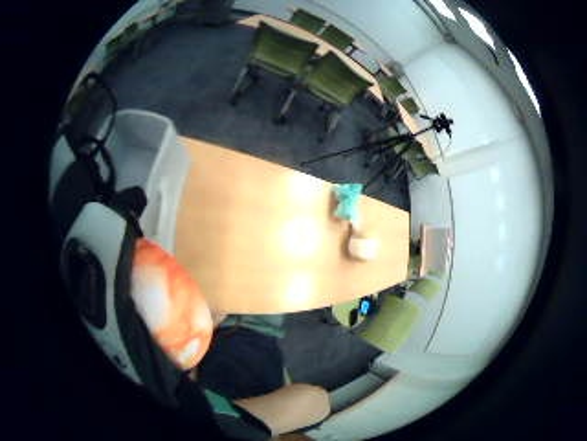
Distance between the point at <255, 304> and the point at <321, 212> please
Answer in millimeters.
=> 368
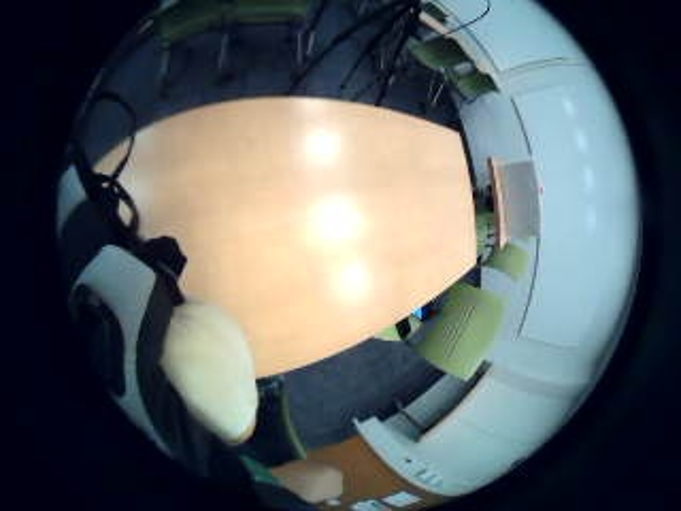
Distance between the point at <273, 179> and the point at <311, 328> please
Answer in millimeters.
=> 239
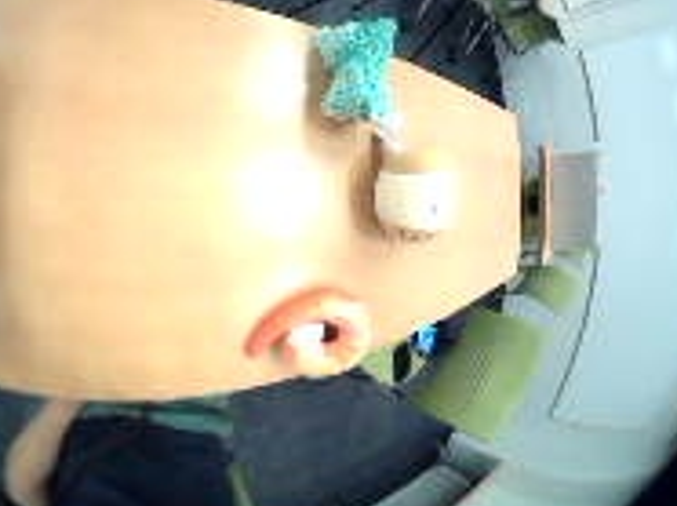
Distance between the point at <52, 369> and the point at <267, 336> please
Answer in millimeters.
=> 242
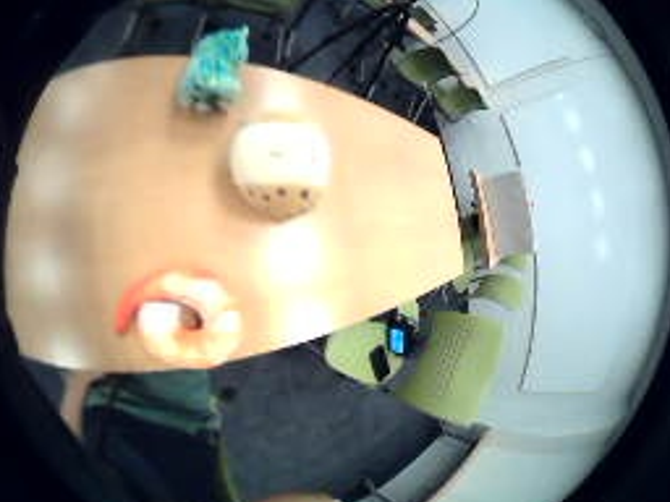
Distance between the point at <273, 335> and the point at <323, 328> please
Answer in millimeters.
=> 79
